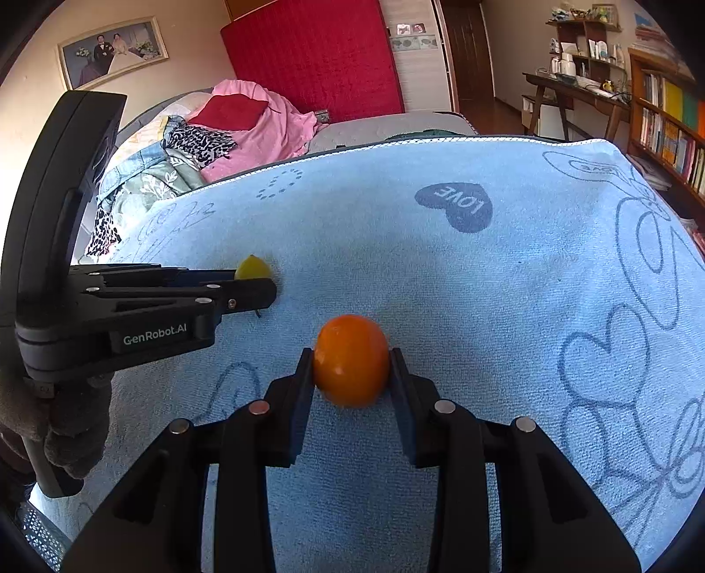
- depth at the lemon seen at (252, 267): 16 centimetres
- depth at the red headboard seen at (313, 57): 202 centimetres
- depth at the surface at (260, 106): 141 centimetres
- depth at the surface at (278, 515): 9 centimetres
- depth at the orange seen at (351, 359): 10 centimetres
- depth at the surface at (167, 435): 6 centimetres
